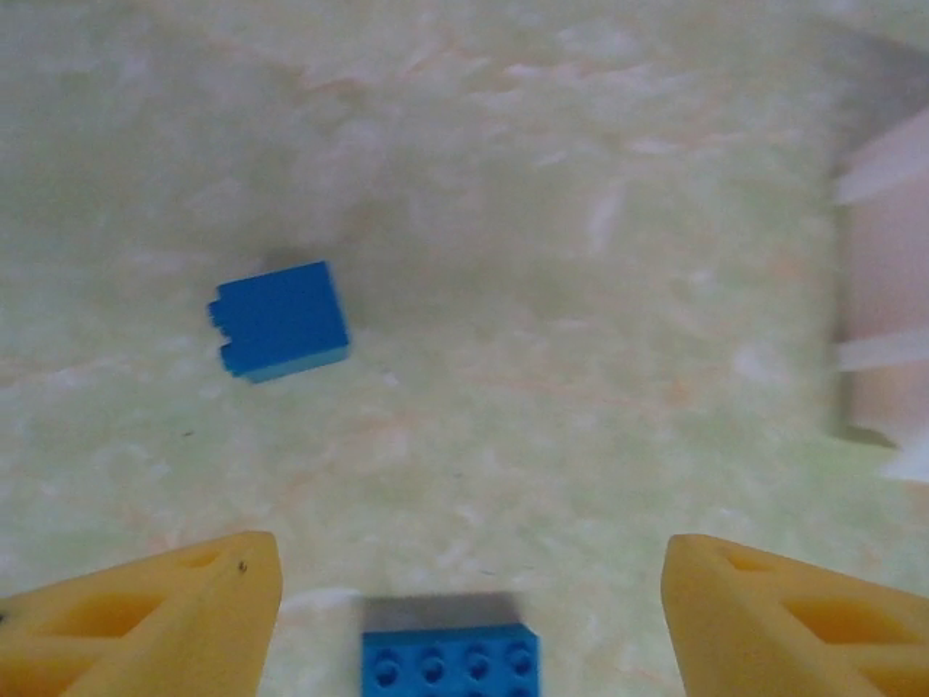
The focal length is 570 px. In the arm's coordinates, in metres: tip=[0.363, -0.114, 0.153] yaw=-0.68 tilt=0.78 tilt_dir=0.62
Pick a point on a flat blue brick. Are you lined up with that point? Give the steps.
Flat blue brick: at (452, 661)
Spot straight below the gripper: (386, 501)
Gap right in the image ≈ 0.023 m
Gap up in the image ≈ -0.054 m
Image right, in the arm's axes = (cos(yaw), sin(yaw)) = (cos(-0.68), sin(-0.68)) = (0.778, -0.629)
Image up, in the arm's axes = (-sin(yaw), cos(yaw)) = (0.629, 0.778)
Move = gap right × image right + gap up × image up = 0.023 × (0.778, -0.629) + (-0.054) × (0.629, 0.778) = (-0.016, -0.056) m
New position = tip + move = (0.363, -0.114) + (-0.016, -0.056) = (0.347, -0.170) m
Distance to move = √((-0.016)² + (-0.056)²) = 0.058 m
Lined up (within 0.02 m)? 0.058 ≥ 0.02, so no
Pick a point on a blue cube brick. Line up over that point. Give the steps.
Blue cube brick: at (279, 321)
Spot straight below the gripper: (386, 501)
Gap right in the image ≈ -0.043 m
Gap up in the image ≈ 0.061 m
Image right, in the arm's axes = (cos(yaw), sin(yaw)) = (cos(-0.68), sin(-0.68)) = (0.778, -0.629)
Image up, in the arm's axes = (-sin(yaw), cos(yaw)) = (0.629, 0.778)
Move = gap right × image right + gap up × image up = -0.043 × (0.778, -0.629) + 0.061 × (0.629, 0.778) = (0.005, 0.075) m
New position = tip + move = (0.363, -0.114) + (0.005, 0.075) = (0.368, -0.039) m
Distance to move = √(0.005² + 0.075²) = 0.075 m
Lined up before the move (within 0.02 m)? 0.075 ≥ 0.02, so no
